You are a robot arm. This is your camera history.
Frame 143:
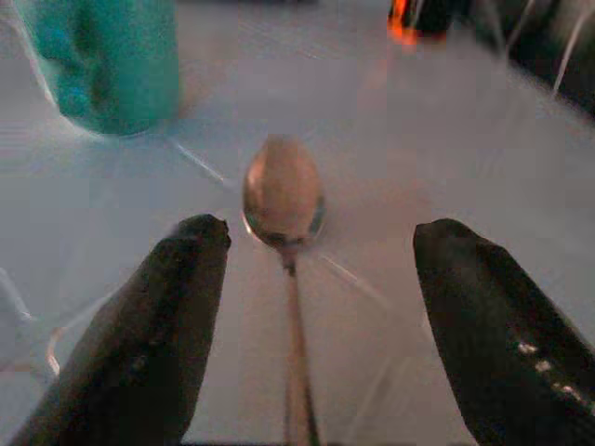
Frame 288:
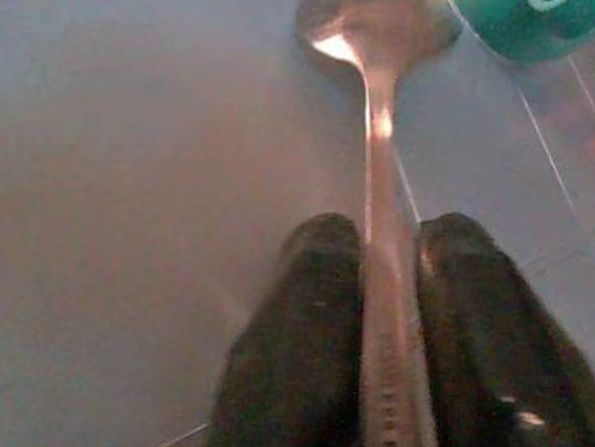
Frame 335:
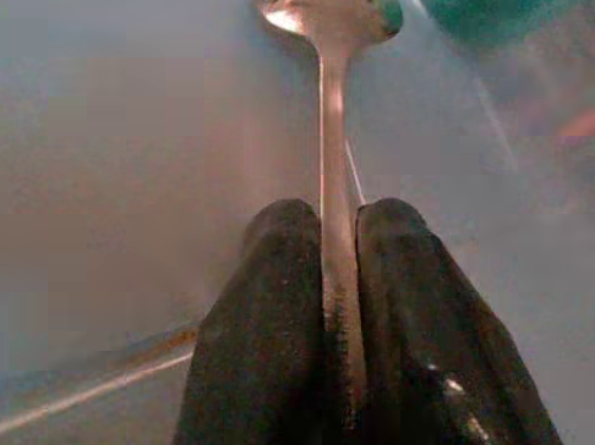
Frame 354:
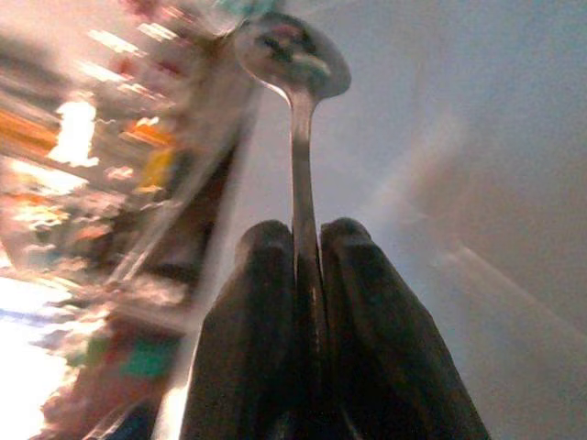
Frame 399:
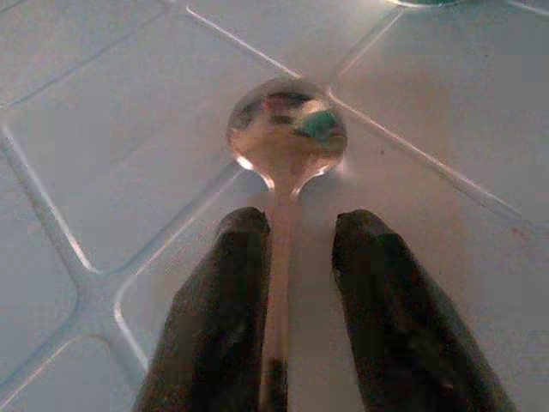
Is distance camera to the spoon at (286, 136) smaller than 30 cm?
Yep
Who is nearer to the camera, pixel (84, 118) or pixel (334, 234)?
Pixel (334, 234)
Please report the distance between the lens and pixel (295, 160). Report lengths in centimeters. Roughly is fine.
Roughly 12 cm
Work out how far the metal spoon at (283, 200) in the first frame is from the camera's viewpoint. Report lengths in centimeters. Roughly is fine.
Roughly 18 cm
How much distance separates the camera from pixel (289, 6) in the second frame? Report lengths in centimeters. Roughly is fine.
Roughly 12 cm
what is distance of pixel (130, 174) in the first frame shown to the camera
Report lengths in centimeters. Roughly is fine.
Roughly 20 cm
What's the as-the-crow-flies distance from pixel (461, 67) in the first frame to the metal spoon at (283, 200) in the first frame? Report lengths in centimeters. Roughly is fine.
Roughly 34 cm
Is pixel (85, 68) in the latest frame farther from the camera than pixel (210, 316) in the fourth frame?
Yep
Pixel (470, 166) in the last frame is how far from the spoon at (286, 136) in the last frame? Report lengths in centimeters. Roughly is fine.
Roughly 6 cm
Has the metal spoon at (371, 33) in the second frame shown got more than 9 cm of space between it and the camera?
Yep
